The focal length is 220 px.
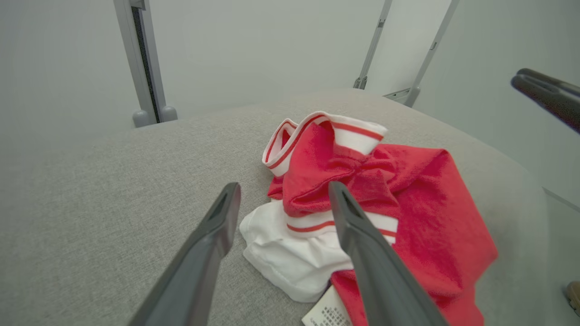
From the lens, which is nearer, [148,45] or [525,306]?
[525,306]

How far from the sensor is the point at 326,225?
148mm

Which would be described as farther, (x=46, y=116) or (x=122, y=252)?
(x=46, y=116)

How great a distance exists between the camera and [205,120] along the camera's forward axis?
35.5 cm

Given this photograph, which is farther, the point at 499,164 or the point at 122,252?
the point at 499,164

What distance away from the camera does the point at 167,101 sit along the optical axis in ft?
2.049

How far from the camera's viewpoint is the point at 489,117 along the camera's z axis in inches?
37.93

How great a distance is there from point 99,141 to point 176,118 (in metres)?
0.408

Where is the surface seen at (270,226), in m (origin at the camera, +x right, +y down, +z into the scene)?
(-0.014, 0.037, 0.155)

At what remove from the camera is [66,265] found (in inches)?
5.89

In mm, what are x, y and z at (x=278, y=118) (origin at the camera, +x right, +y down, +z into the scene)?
(-20, -97, 386)

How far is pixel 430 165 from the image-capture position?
7.16 inches

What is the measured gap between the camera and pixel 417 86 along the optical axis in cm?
116.5

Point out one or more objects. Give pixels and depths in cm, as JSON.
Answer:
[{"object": "garment", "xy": [407, 203], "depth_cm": 17.8}]

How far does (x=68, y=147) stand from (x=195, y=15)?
47.1 cm

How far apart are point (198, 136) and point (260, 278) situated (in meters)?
0.218

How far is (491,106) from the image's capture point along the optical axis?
3.101ft

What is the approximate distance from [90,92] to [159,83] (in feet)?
0.511
